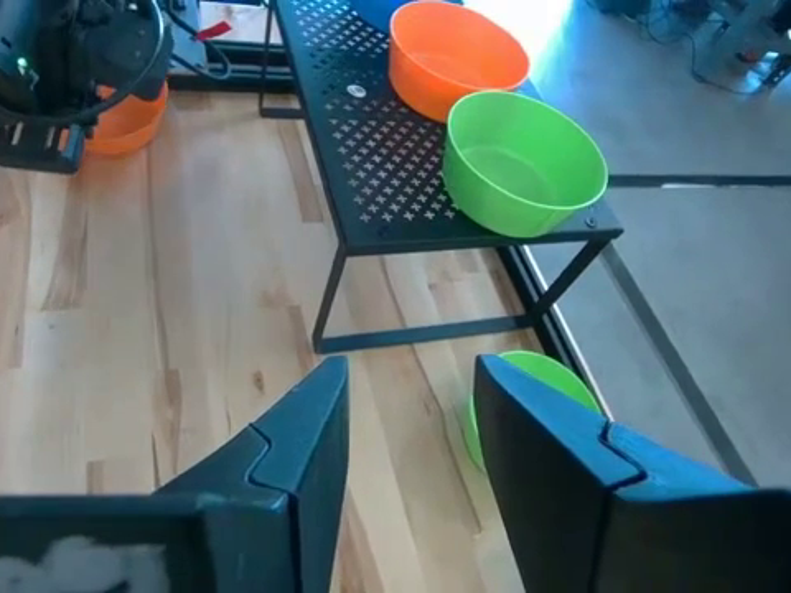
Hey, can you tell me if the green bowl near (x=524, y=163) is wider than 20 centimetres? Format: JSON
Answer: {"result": false}
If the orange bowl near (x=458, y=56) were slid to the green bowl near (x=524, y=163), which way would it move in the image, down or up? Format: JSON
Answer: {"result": "down"}
